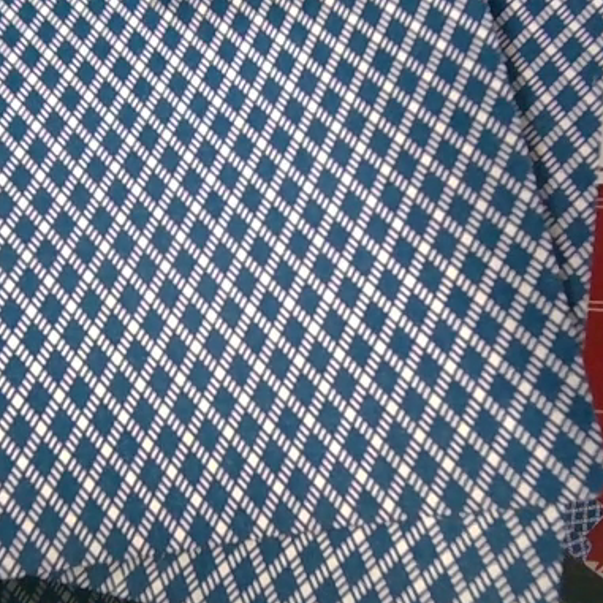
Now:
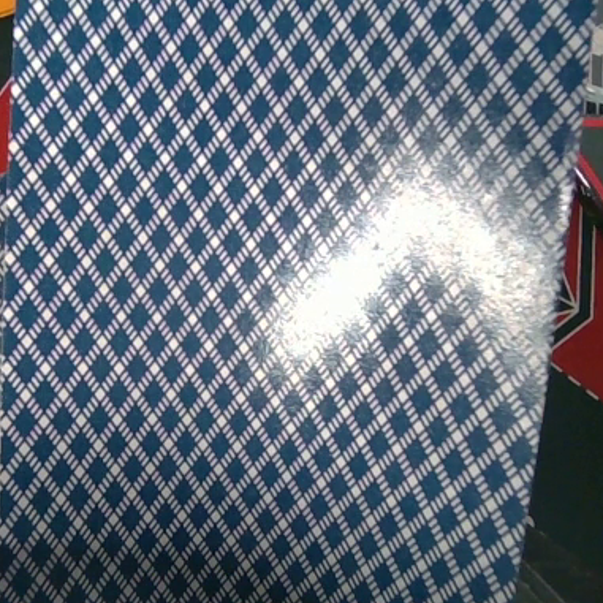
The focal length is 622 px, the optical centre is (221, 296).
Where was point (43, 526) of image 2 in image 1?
moved
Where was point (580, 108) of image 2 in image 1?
moved
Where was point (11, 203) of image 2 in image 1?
moved
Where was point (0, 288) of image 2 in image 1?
moved
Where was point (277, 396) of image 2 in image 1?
moved
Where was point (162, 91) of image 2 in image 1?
moved
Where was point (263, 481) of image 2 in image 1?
moved
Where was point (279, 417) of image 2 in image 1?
moved
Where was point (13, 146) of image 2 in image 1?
moved
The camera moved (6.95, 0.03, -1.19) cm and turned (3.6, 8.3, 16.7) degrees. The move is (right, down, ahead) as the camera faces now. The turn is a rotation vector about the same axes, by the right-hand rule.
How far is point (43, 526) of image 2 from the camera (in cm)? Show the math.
Same point in image 1: it moved, so can't triangulate
Depth by eye ≈ 7.2 cm
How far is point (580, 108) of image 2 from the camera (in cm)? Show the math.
Same point in image 1: it moved, so can't triangulate
Depth by eye ≈ 6.0 cm
